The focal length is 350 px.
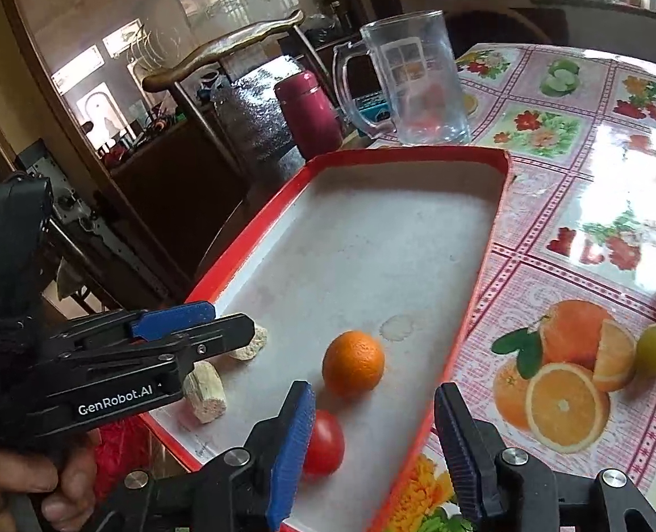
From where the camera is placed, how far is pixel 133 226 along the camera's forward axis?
1069 millimetres

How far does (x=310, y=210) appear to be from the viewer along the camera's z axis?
0.345 meters

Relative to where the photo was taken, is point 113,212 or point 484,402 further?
point 113,212

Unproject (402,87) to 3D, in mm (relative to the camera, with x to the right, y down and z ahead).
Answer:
(67, -176, 304)

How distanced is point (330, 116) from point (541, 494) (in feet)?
1.710

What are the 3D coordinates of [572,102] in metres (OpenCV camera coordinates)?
(0.274, -0.203, 0.302)

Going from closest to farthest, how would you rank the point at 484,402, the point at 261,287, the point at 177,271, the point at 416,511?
the point at 416,511, the point at 484,402, the point at 261,287, the point at 177,271

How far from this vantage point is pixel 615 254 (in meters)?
0.175

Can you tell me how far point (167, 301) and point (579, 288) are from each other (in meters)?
1.289

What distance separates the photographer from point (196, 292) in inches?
10.67

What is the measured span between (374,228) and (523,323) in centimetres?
14.5

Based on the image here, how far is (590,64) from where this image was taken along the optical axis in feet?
1.001

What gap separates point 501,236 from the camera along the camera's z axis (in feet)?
0.745

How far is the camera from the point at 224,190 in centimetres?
117.3

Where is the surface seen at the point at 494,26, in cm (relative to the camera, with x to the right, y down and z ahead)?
(72.5, -116.5, 122.6)

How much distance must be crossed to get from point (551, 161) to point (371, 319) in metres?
0.228

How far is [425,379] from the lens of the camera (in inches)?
6.86

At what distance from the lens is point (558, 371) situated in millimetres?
145

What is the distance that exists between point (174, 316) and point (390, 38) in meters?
0.290

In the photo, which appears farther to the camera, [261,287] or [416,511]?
[261,287]

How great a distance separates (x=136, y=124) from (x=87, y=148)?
0.314 metres

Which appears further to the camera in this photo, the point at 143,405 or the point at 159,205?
the point at 159,205

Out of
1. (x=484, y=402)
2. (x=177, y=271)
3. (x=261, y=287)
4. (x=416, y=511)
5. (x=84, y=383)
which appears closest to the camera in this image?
(x=84, y=383)
